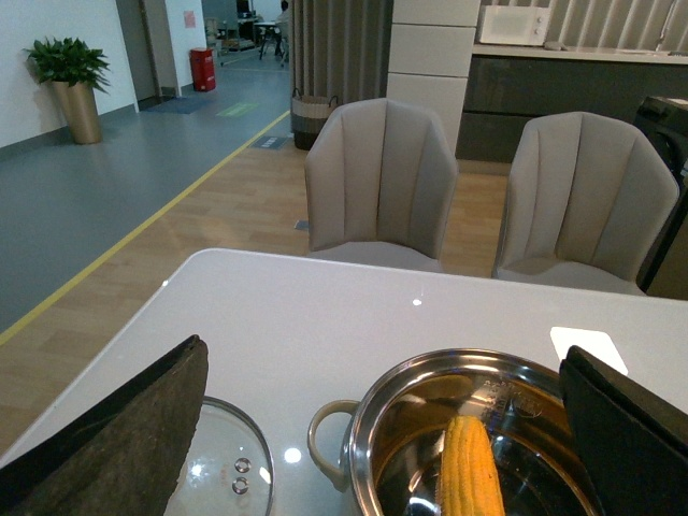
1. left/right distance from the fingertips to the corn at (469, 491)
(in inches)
right by 3.1 in
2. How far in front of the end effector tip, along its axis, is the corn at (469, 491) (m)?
0.098 m
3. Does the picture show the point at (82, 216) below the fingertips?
no
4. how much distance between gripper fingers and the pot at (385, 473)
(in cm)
33.8 cm
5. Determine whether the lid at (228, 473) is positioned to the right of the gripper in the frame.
no
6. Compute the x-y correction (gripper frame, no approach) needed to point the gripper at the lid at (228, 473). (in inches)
left by 5.2 in / down by 13.9 in
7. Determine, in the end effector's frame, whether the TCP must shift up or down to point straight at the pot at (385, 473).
down
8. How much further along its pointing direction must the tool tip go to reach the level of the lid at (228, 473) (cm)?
20.7 cm
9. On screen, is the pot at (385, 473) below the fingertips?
yes
